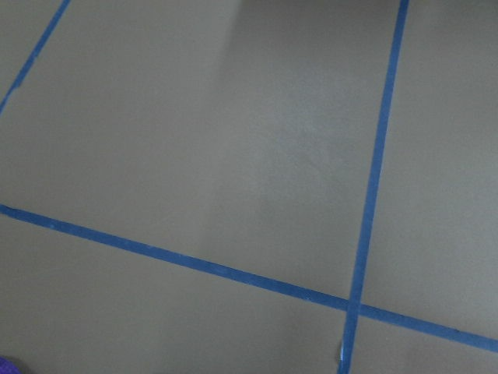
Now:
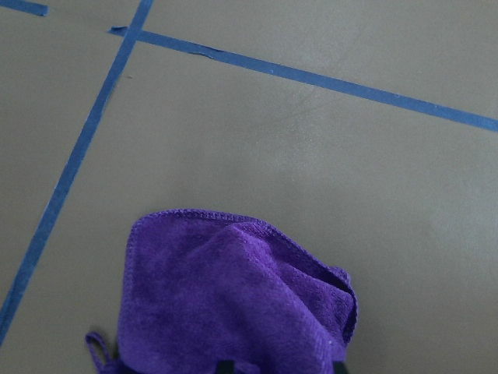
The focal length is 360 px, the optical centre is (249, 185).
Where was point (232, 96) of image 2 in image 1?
[16, 248]
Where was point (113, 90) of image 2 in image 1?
out of view
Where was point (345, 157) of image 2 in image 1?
[95, 303]
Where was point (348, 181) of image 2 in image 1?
[93, 324]
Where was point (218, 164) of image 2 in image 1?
out of view
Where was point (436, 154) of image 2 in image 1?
[172, 299]
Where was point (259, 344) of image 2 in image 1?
out of view
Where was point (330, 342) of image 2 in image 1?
out of view
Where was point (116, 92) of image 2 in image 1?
out of view
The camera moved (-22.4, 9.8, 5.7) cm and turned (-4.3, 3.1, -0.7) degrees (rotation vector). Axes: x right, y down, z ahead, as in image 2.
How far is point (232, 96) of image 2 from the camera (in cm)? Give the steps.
Match in image 1: (16, 248)
Lens distortion: small
Corrected for the turn = (16, 248) rotated by (4.3, -3.1, 0.7) degrees = (-11, 219)
Shift in x = -11 − 232 = -243 px
Pixels from centre = -11 − 249 = -260 px
Depth = (focal length × move right − pixels from centre × move ahead) / shift = (360 × (-22.4) − (-260) × 5.7) / (-243) = (-8064 − (-1482)) / (-243) = -6582 / (-243) = 27.1 cm
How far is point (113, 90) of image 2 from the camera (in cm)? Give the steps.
Match in image 1: out of view, so can't triangulate
Estimated depth ≈ 26.9 cm
